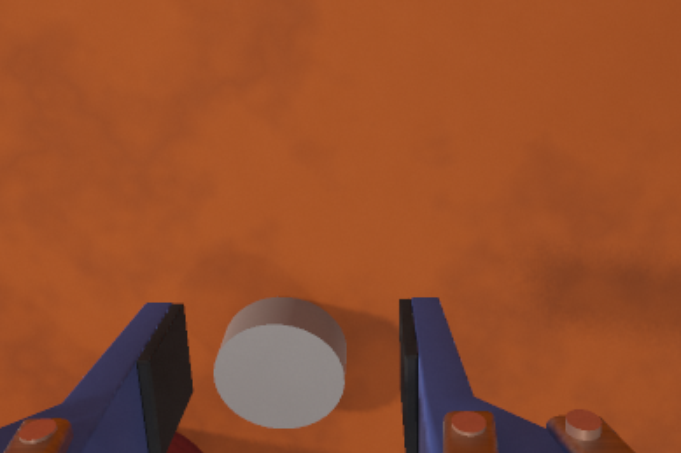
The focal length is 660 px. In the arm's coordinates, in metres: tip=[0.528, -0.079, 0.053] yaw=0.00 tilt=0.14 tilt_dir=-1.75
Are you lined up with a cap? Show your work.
Cap: pixel (282, 362)
Spot straight below the gripper: (318, 220)
Offset right in the picture ≈ -0.011 m
Offset up in the picture ≈ -0.037 m
Picture right, in the arm's axes = (cos(yaw), sin(yaw)) = (cos(0.00), sin(0.00)) = (1.000, 0.000)
Picture up, in the arm's axes = (-sin(yaw), cos(yaw)) = (0.000, 1.000)
Move = offset right × picture right + offset up × picture up = -0.011 × (1.000, 0.000) + (-0.037) × (0.000, 1.000) = (-0.011, -0.037) m
New position = tip + move = (0.528, -0.079) + (-0.011, -0.037) = (0.517, -0.116) m
Distance to move = √((-0.011)² + (-0.037)²) = 0.039 m
Lined up (within 0.02 m)? 0.039 ≥ 0.02, so no
